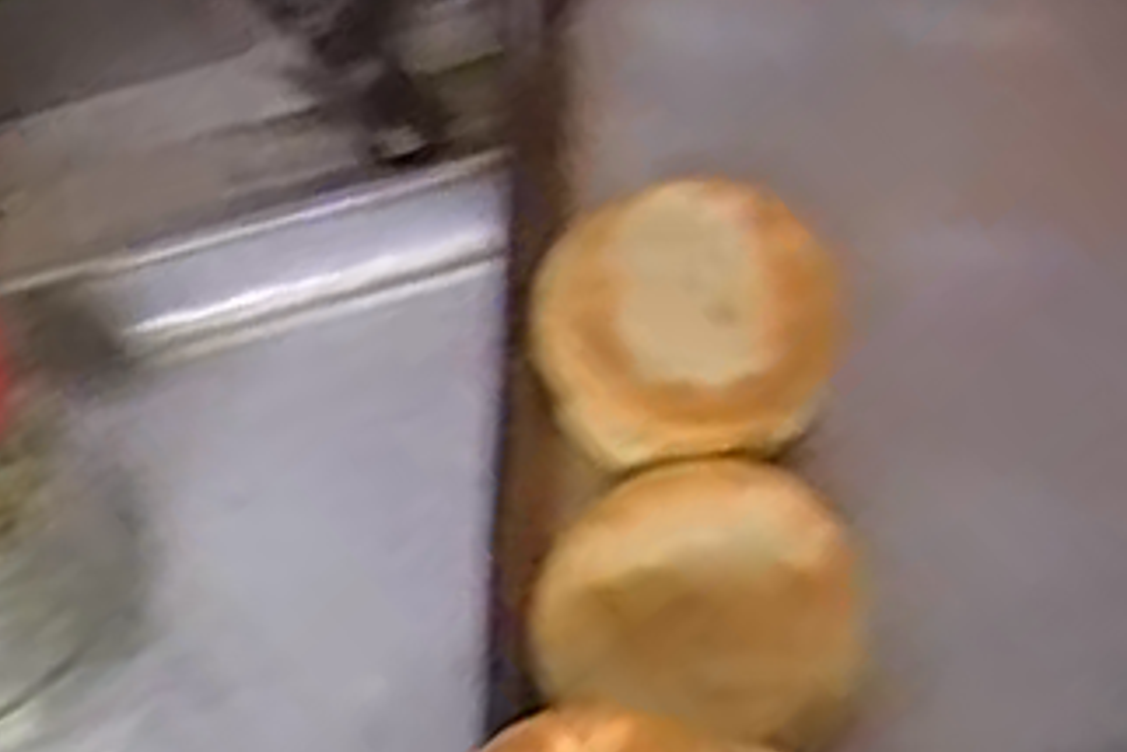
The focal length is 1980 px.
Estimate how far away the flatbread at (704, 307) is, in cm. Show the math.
Edges: (527, 324), (843, 324)
True size ≈ 10.8 cm
Apparent size = 843 - 527 = 316 px
Distance from the camera = focal length · true size / apparent size = 1980 · 10.8 / 316 = 67.7 cm
